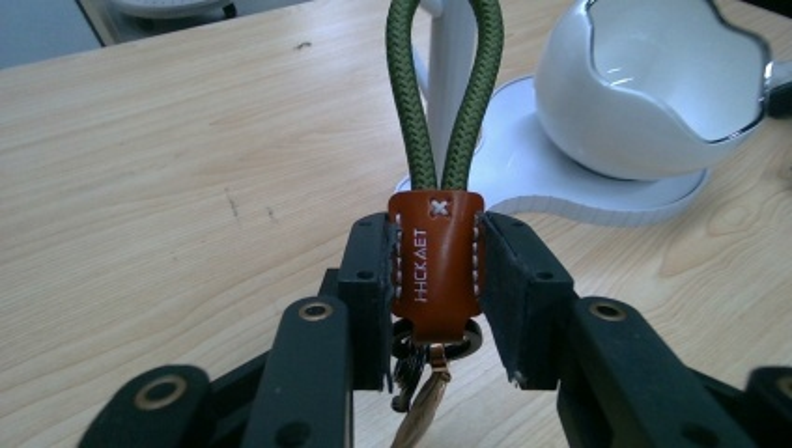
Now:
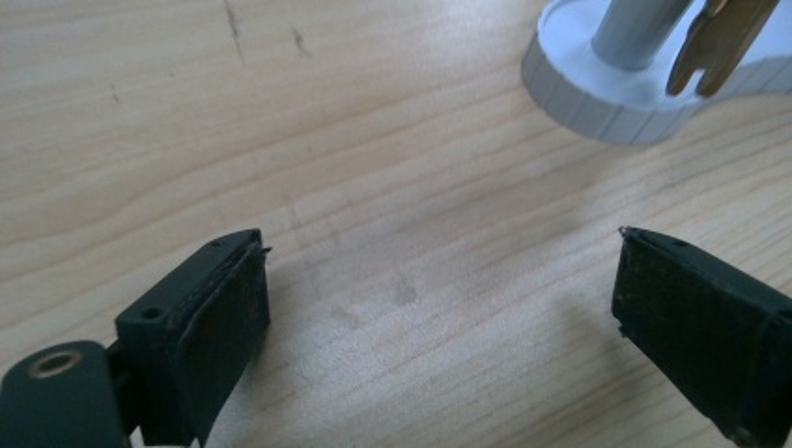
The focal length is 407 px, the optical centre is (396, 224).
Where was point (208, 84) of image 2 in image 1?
[224, 244]
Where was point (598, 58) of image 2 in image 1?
hidden
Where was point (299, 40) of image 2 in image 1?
[271, 213]
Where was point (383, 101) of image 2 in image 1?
[318, 242]
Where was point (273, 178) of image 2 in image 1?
[264, 290]
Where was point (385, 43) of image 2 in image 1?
[318, 209]
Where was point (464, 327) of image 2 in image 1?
hidden
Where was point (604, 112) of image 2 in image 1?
hidden
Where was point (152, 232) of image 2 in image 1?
[204, 325]
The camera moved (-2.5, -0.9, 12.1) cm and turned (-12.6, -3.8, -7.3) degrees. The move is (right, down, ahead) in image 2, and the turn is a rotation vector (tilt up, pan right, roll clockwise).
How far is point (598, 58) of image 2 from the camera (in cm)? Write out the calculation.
Match in image 1: hidden, so can't triangulate
Depth: about 12.7 cm
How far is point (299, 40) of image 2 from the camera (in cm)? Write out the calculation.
Match in image 1: (271, 213)
Lens distortion: small
With the camera's turn undone = (271, 213) rotated by (12.6, 3.8, 7.3) degrees = (304, 108)
Shift in y = 108 - 40 = 68 px
Pixels from centre = 108 - 224 = -116 px
Depth = (focal length * move down - pixels from centre * move ahead) / shift = (407 * (-0.9) - (-116) * 12.1) / 68 = (-366.3 - (-1403.6)) / 68 = 1037.3 / 68 = 15.3 cm
